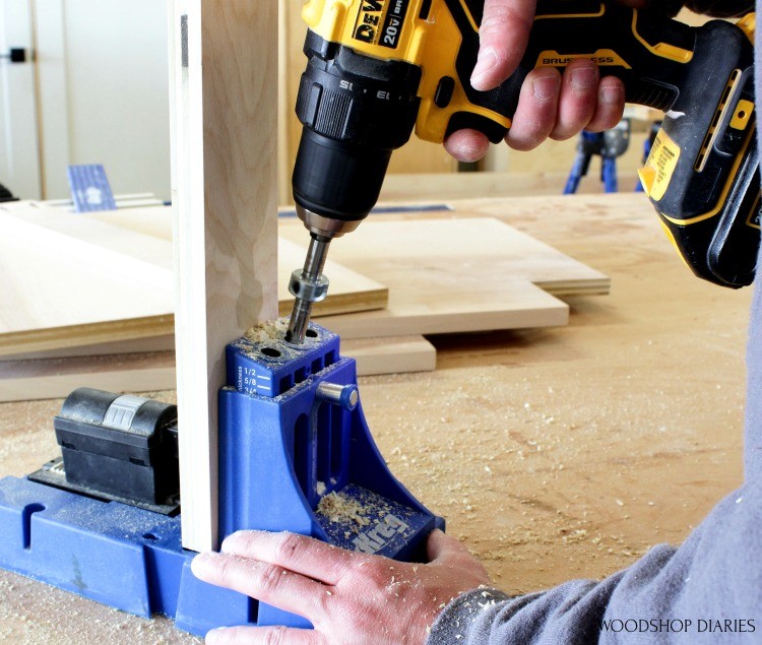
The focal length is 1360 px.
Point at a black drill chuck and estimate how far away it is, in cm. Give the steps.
Location: (350, 127)
Endpoints: (331, 218), (364, 56)
Size in the image = √((364 − 331)² + (218 − 56)²) = 165 px
Actual size ≈ 8.2 cm
Depth = focal length × actual size ÷ size in the image = 1360 × 8.2 ÷ 165 = 67.6 cm
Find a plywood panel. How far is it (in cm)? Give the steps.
Location: (458, 276)
Endpoints: (281, 234), (608, 282)
Size in the image = √((608 − 281)² + (282 − 234)²) = 331 px
Actual size ≈ 28.0 cm
Depth = focal length × actual size ÷ size in the image = 1360 × 28.0 ÷ 331 = 115.0 cm
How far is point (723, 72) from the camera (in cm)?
75.1
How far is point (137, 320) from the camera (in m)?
0.949
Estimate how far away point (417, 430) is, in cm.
89.4
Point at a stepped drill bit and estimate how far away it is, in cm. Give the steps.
Location: (308, 287)
Endpoints: (293, 343), (321, 236)
Size in the image = √((321 − 293)² + (343 − 236)²) = 111 px
Actual size ≈ 5.7 cm
Depth = focal length × actual size ÷ size in the image = 1360 × 5.7 ÷ 111 = 69.8 cm
